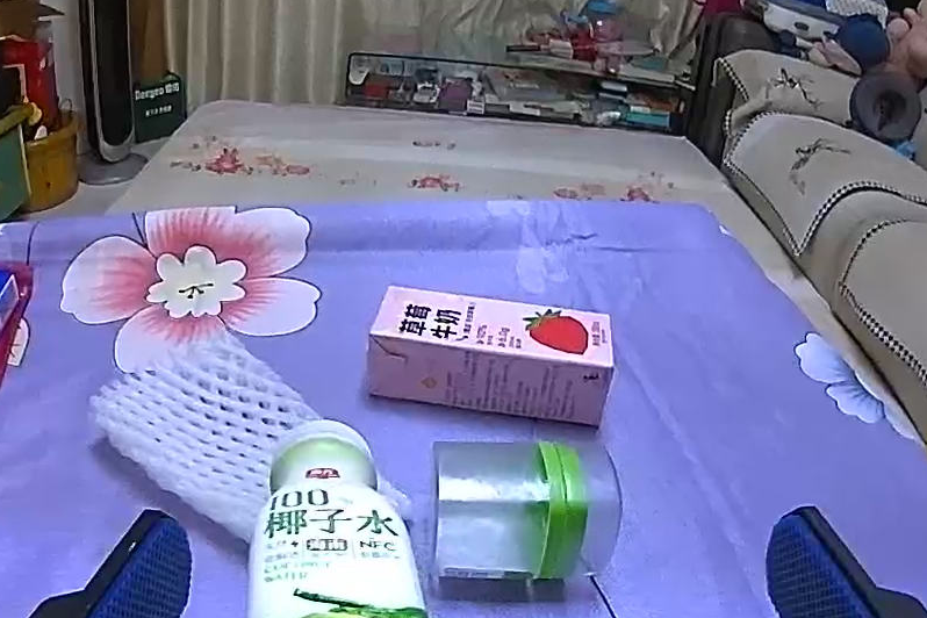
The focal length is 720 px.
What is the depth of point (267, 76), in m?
2.711
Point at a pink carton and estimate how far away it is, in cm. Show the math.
Position in the image: (440, 349)
Opposite edges: (370, 339), (613, 371)
Size in pixels = √((613 - 370)² + (371 - 339)²) = 245 px
Physical size ≈ 12.1 cm
Distance from the camera = focal length · physical size / size in pixels = 720 · 12.1 / 245 = 35.6 cm
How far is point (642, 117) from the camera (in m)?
2.518
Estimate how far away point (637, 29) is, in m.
2.704
